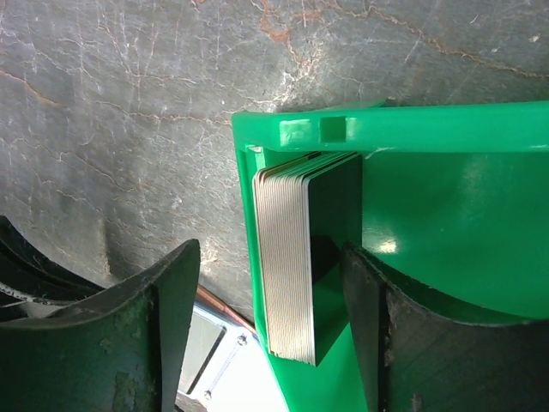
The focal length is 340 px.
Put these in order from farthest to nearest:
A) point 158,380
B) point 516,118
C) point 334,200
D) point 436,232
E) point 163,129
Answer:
point 163,129 > point 436,232 > point 334,200 > point 158,380 > point 516,118

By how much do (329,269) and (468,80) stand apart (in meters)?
0.098

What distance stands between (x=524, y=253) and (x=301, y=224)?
0.106 m

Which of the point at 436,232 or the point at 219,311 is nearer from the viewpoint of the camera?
the point at 436,232

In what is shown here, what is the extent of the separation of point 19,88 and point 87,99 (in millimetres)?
66

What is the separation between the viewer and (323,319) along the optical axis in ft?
0.470

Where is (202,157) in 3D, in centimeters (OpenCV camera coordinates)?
(-4.2, -3.0, 20.0)

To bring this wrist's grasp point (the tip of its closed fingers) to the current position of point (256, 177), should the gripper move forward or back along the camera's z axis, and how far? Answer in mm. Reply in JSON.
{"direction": "back", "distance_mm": 23}

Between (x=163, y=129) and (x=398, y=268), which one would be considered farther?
(x=163, y=129)

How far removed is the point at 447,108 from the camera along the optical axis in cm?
7.7

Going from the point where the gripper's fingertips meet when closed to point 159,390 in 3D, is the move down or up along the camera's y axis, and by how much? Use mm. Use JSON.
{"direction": "down", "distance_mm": 34}

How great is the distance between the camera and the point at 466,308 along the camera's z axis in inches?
2.93

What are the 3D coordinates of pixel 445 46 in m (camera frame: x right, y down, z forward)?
(0.071, -0.066, 0.138)

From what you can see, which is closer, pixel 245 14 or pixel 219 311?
pixel 245 14

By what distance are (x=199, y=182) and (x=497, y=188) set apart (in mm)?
155

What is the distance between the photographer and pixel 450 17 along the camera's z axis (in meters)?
0.134

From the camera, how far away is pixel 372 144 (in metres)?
0.084

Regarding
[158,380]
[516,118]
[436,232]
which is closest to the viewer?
[516,118]

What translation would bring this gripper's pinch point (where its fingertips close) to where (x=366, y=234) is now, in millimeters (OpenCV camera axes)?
(51, -3, 25)

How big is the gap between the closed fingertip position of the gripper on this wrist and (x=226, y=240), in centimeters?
6.9

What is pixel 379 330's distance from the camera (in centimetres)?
9.3

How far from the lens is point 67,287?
0.723 feet

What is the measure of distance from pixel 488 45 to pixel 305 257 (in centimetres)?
11.1

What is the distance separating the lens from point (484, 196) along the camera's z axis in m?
0.147

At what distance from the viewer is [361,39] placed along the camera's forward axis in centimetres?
14.8

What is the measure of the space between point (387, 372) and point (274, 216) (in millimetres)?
64

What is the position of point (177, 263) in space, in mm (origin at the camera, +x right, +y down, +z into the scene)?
(-32, 19, 113)
